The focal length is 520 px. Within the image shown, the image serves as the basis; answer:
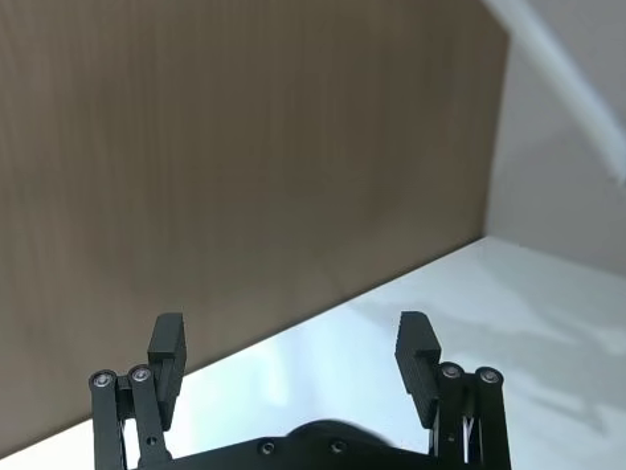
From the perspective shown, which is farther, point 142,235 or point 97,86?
point 142,235

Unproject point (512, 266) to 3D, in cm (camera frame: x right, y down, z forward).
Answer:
(28.4, 4.5, 76.8)

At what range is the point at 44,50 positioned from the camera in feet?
1.095

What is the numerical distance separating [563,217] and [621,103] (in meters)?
0.173

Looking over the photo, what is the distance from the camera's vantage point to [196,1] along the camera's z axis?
0.401 metres

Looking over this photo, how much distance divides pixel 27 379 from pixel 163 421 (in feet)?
0.999

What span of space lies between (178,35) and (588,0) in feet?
1.776

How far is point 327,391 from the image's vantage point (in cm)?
49.6

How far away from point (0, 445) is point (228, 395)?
0.190m

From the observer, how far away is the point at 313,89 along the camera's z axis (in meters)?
0.516

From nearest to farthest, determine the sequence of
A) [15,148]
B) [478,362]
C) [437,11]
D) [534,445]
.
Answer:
[15,148] → [534,445] → [478,362] → [437,11]

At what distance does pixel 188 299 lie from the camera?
1.593 feet

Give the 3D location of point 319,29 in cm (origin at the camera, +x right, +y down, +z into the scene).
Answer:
(0.6, -19.8, 49.9)

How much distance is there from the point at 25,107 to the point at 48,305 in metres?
0.150

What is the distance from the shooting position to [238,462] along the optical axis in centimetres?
13.2

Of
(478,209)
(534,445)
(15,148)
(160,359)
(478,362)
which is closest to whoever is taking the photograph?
(160,359)

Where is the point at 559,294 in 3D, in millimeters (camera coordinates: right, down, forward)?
(314, 76, 692)

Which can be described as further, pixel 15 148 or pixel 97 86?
pixel 97 86

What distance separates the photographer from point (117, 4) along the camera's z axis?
359mm

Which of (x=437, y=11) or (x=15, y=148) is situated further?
(x=437, y=11)

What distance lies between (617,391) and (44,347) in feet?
1.681

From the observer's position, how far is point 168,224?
0.445m

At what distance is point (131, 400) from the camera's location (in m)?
0.157
